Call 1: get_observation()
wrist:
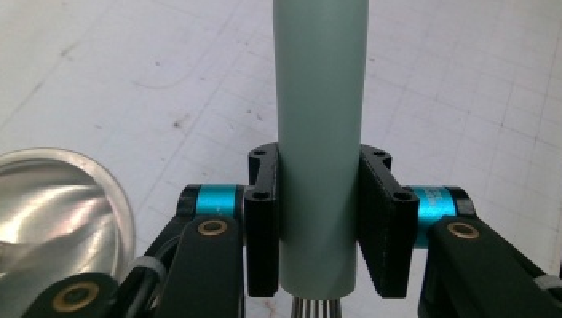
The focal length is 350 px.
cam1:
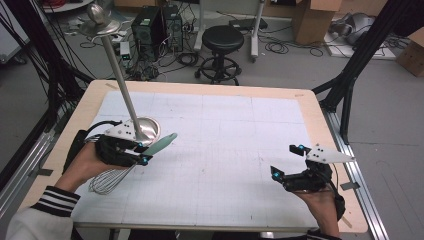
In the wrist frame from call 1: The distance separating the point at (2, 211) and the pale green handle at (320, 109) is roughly 9.0 inches.
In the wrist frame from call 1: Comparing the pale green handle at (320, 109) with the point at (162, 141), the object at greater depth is the point at (162, 141).
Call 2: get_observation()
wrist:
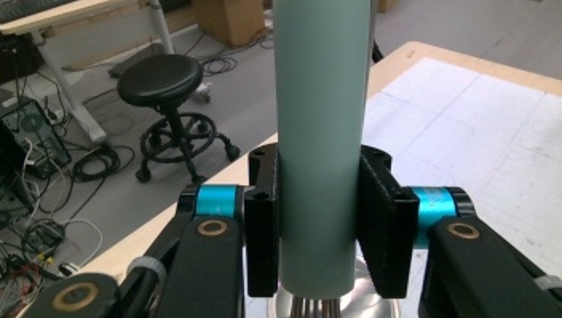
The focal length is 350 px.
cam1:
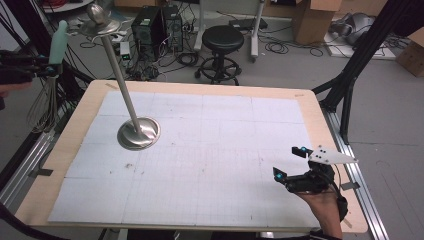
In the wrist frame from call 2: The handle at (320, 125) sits 3.5 inches from the camera.
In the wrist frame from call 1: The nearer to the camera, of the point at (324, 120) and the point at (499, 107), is the point at (324, 120).
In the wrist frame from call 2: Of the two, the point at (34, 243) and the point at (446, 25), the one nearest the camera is the point at (34, 243).
